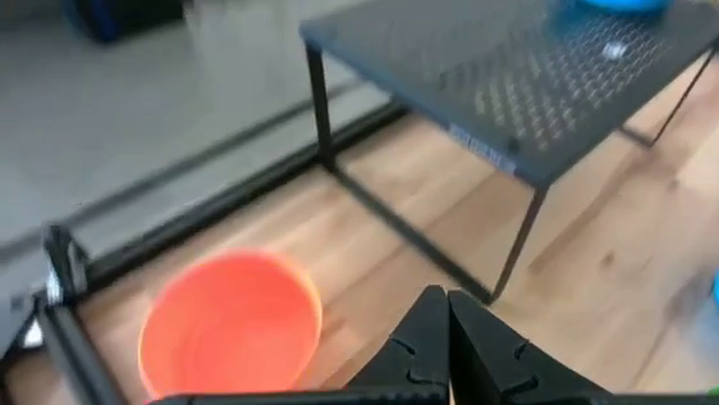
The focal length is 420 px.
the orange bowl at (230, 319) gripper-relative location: 15.1 cm to the left, 11.5 cm down and 18.0 cm forward
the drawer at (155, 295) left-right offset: drawer not found
